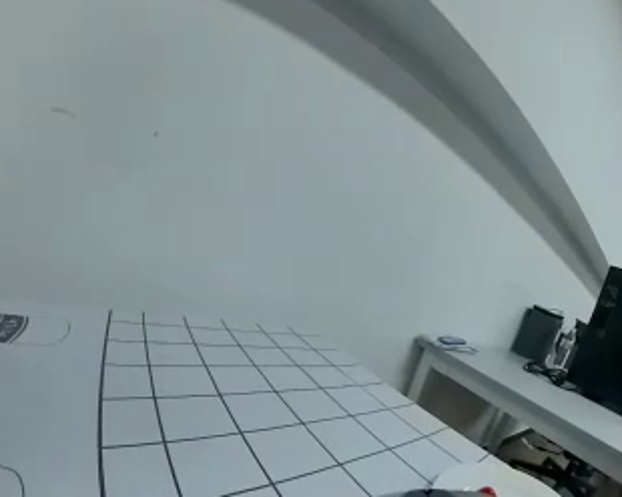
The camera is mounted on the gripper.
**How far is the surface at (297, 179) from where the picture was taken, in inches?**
26.7 in

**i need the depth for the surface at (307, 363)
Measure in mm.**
455 mm

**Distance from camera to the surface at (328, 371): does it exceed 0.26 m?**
yep

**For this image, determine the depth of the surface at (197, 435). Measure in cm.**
23.9 cm

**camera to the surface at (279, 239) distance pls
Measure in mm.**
680 mm

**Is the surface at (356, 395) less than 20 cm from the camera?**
nope

